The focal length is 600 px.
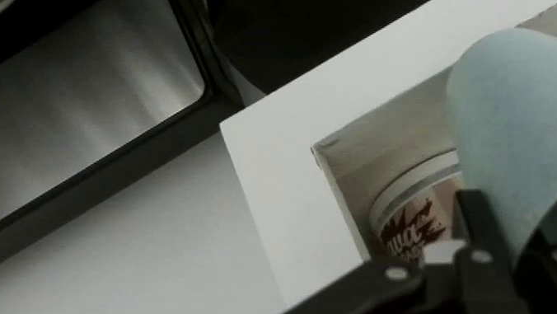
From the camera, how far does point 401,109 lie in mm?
281

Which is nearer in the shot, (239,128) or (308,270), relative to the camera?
(308,270)

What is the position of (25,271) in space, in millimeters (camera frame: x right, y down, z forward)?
(-278, 128, 733)

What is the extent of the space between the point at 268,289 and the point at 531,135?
0.49 m

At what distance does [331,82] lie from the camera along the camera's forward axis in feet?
0.95

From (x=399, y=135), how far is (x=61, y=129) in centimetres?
44.0

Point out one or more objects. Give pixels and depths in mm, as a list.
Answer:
- mug (419, 203): 322 mm

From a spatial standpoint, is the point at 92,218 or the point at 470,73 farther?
the point at 92,218

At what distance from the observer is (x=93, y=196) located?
26.24 inches

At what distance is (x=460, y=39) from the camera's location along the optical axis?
0.27 metres

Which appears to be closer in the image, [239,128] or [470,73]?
[470,73]

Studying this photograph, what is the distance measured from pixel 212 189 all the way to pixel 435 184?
1.249ft

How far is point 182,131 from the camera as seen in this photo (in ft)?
2.04

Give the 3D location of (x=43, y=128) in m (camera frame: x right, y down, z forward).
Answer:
(-0.231, -0.028, 0.655)

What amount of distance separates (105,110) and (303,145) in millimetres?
394

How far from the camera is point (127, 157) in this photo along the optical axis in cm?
62.0

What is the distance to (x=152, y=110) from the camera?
2.005ft

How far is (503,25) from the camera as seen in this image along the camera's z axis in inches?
10.26
